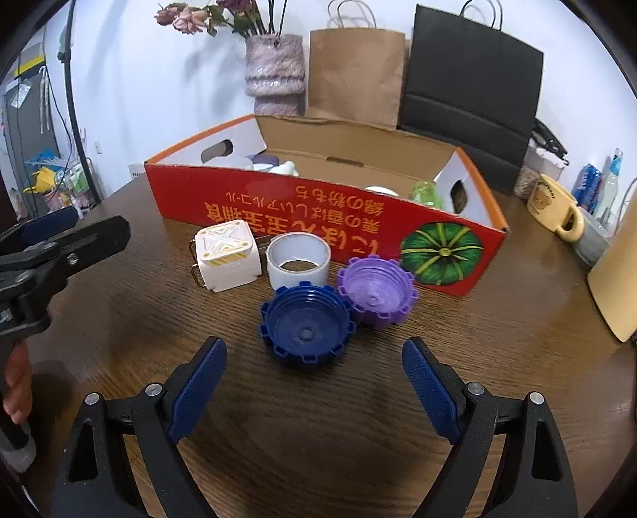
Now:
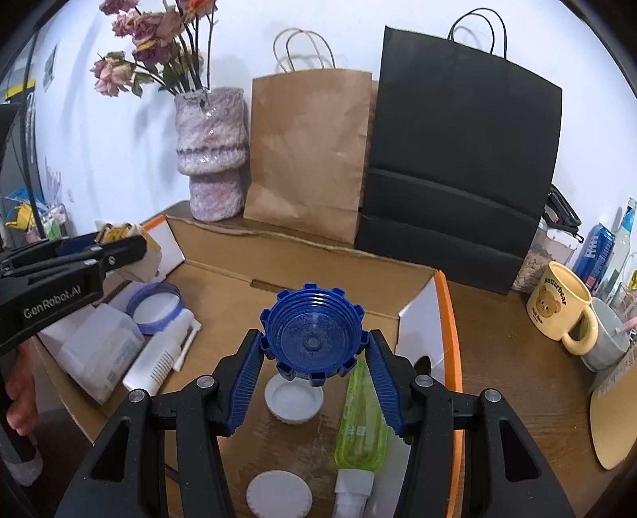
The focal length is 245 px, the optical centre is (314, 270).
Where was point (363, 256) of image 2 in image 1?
[409, 136]
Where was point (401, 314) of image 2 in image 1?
[435, 179]
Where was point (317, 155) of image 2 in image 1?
[365, 86]
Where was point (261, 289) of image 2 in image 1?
[337, 162]
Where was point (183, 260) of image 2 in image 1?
[264, 149]
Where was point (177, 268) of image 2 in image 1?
[261, 154]
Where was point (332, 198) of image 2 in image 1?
[377, 116]
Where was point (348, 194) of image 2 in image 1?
[389, 113]
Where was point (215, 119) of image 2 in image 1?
[285, 56]
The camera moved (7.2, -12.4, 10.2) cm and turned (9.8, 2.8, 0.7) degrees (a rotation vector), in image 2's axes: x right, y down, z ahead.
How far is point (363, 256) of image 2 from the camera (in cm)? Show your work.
Same point in image 1: (409, 136)
Lens distortion: too large to triangulate
Depth ≈ 21.6 cm
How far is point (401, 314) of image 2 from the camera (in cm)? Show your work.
Same point in image 1: (435, 179)
Lens distortion: too large to triangulate
Depth ≈ 23.6 cm
